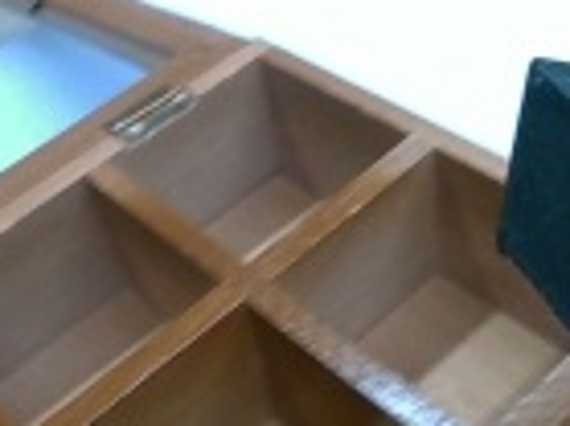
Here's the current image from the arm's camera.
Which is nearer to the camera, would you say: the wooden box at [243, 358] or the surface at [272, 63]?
The wooden box at [243, 358]
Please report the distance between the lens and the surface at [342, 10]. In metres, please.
0.348 metres
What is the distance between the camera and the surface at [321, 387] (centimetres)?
19.6 centimetres
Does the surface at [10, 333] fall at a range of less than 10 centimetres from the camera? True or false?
False
